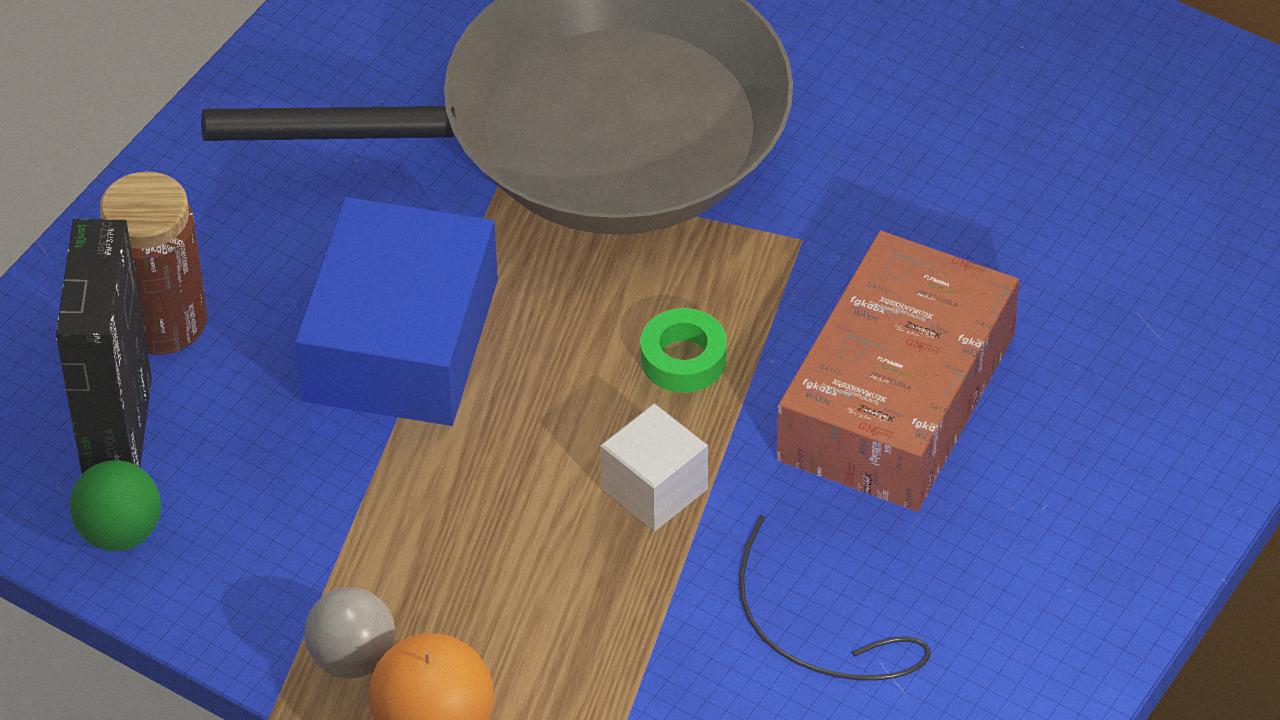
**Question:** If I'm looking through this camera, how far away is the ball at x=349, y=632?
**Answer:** roughly 2.63 metres

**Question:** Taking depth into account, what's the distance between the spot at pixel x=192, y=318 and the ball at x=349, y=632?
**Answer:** roughly 0.30 metres

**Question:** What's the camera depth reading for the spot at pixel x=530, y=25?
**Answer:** roughly 3.00 metres

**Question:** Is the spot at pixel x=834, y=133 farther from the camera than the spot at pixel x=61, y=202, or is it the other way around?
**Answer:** the spot at pixel x=61, y=202

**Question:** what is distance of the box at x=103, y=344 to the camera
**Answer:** roughly 2.65 metres

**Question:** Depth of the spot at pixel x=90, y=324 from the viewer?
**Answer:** roughly 2.65 metres

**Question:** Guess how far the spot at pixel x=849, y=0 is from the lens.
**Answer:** roughly 3.04 metres

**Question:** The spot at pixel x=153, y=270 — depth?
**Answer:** roughly 2.76 metres

